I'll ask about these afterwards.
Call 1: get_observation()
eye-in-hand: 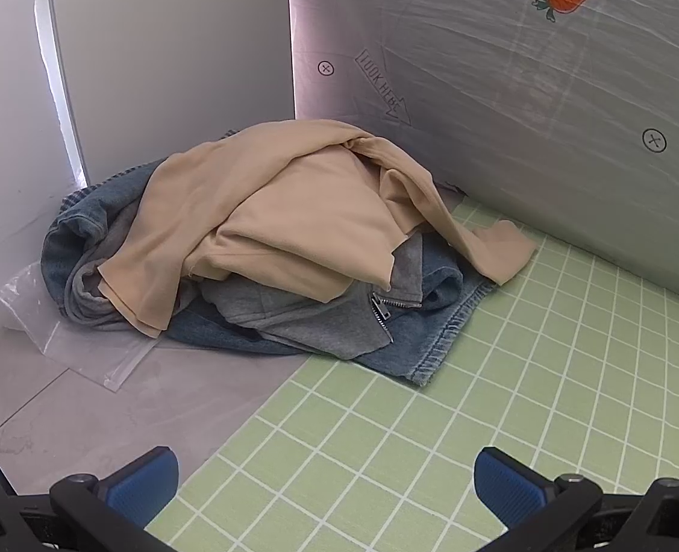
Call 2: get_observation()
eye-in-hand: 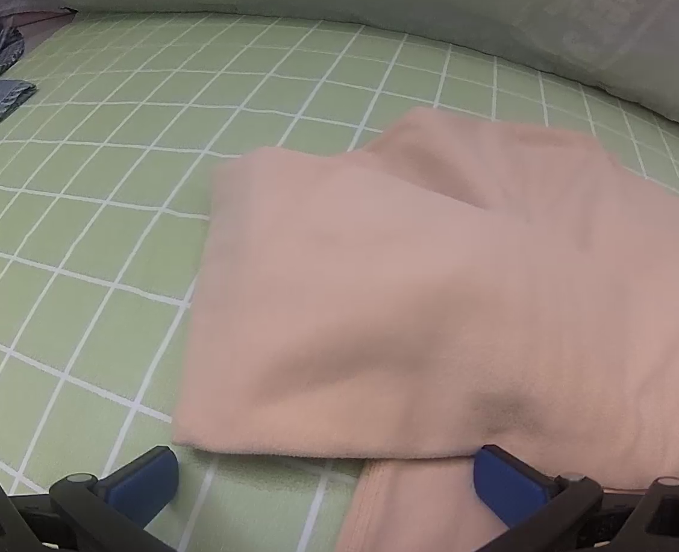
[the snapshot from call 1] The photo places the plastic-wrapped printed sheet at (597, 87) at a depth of 416 millimeters.
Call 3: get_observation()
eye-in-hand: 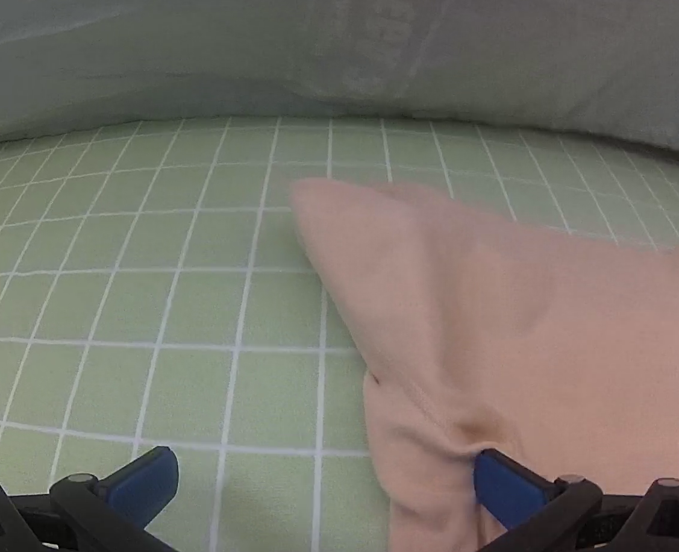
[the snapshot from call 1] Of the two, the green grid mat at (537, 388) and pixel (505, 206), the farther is pixel (505, 206).
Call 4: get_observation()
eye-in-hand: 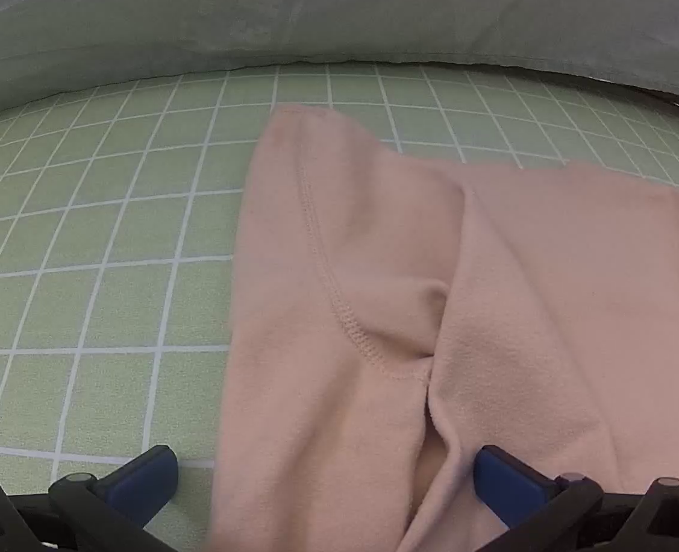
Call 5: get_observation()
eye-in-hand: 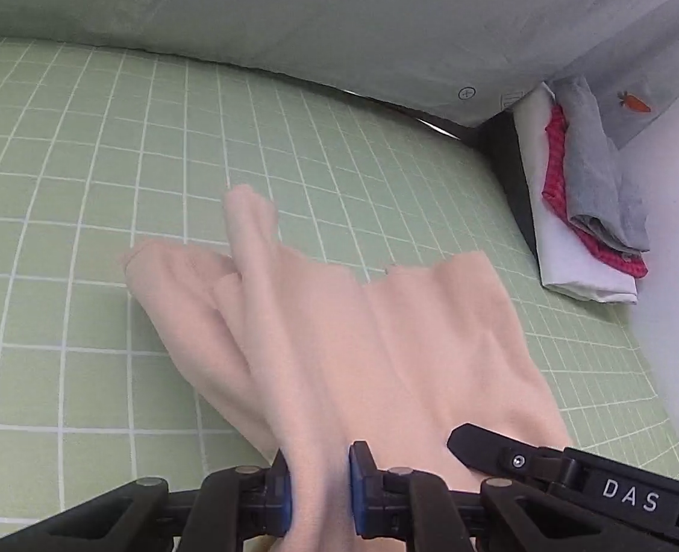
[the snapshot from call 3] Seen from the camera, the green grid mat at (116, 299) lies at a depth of 215 millimeters.
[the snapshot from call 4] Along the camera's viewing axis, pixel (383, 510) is 115 millimeters out.
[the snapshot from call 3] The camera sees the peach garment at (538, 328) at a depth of 208 millimeters.
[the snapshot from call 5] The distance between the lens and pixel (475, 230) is 568 millimeters.
